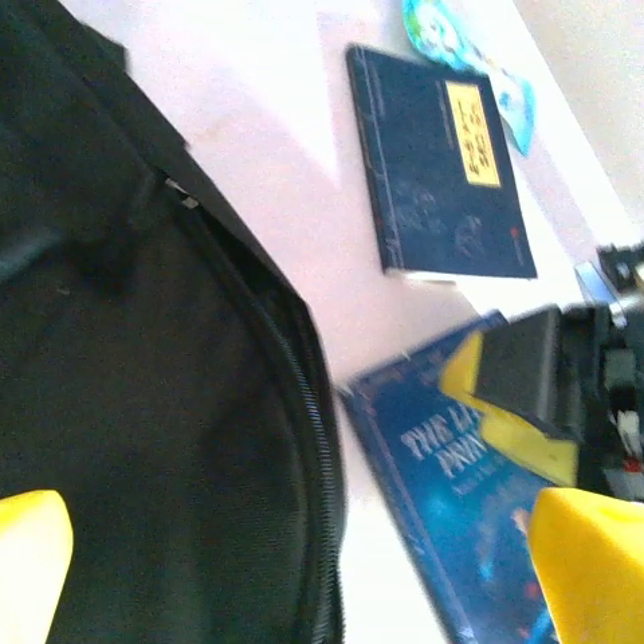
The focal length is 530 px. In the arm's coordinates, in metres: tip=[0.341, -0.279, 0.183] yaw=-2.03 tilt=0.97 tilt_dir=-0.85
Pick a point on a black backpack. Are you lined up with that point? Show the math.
Black backpack: at (82, 332)
Spot straight below the gripper: (150, 529)
Offset right in the image ≈ -0.032 m
Offset up in the image ≈ 0.069 m
Image right, in the arm's axes = (cos(yaw), sin(yaw)) = (cos(-2.03), sin(-2.03)) = (-0.443, -0.896)
Image up, in the arm's axes = (-sin(yaw), cos(yaw)) = (0.896, -0.443)
Move = offset right × image right + offset up × image up = -0.032 × (-0.443, -0.896) + 0.069 × (0.896, -0.443) = (0.076, -0.002) m
Goal = tip + move = (0.341, -0.279) + (0.076, -0.002) = (0.417, -0.281) m
Length of the move = √(0.076² + (-0.002)²) = 0.076 m
Lined up (within 0.02 m)? 0.076 ≥ 0.02, so no
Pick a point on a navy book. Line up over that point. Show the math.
Navy book: at (440, 171)
Spot straight below the gripper: (150, 529)
Offset right in the image ≈ 0.197 m
Offset up in the image ≈ 0.247 m
Image right, in the arm's axes = (cos(yaw), sin(yaw)) = (cos(-2.03), sin(-2.03)) = (-0.443, -0.896)
Image up, in the arm's axes = (-sin(yaw), cos(yaw)) = (0.896, -0.443)
Move = offset right × image right + offset up × image up = 0.197 × (-0.443, -0.896) + 0.247 × (0.896, -0.443) = (0.134, -0.286) m
Goal = tip + move = (0.341, -0.279) + (0.134, -0.286) = (0.475, -0.565) m
Length of the move = √(0.134² + (-0.286)²) = 0.316 m
Lined up already (within 0.02 m)? 0.316 ≥ 0.02, so no
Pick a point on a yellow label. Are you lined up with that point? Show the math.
Yellow label: at (470, 120)
Spot straight below the gripper: (150, 529)
Offset right in the image ≈ 0.230 m
Offset up in the image ≈ 0.304 m
Image right, in the arm's axes = (cos(yaw), sin(yaw)) = (cos(-2.03), sin(-2.03)) = (-0.443, -0.896)
Image up, in the arm's axes = (-sin(yaw), cos(yaw)) = (0.896, -0.443)
Move = offset right × image right + offset up × image up = 0.230 × (-0.443, -0.896) + 0.304 × (0.896, -0.443) = (0.170, -0.341) m
Goal = tip + move = (0.341, -0.279) + (0.170, -0.341) = (0.511, -0.620) m
Length of the move = √(0.170² + (-0.341)²) = 0.381 m
Lined up (within 0.02 m)? 0.381 ≥ 0.02, so no
